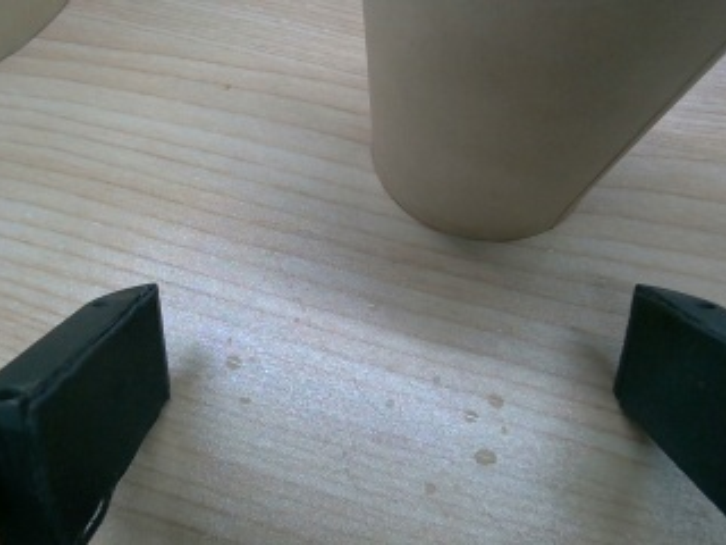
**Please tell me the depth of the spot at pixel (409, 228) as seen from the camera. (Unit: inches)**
Roughly 4.7 in.

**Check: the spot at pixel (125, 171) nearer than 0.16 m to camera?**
Yes.

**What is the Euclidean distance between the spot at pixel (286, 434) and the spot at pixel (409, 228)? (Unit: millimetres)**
Roughly 55 mm.

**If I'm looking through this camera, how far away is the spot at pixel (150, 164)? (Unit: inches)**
Roughly 4.9 in.

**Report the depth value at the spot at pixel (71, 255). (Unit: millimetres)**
Roughly 113 mm.

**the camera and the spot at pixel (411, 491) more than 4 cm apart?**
Yes.

